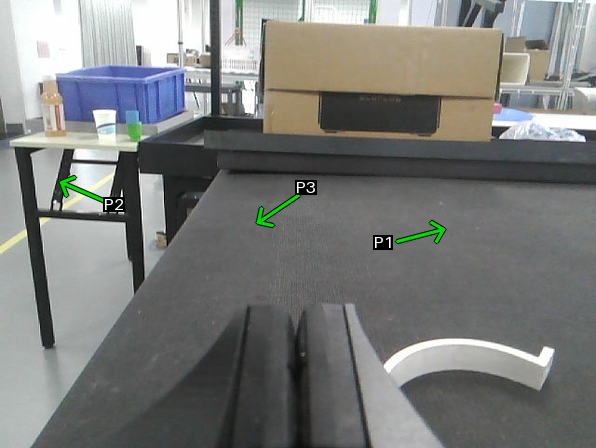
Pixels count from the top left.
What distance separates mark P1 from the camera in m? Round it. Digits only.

0.66

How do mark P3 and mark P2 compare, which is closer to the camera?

mark P3

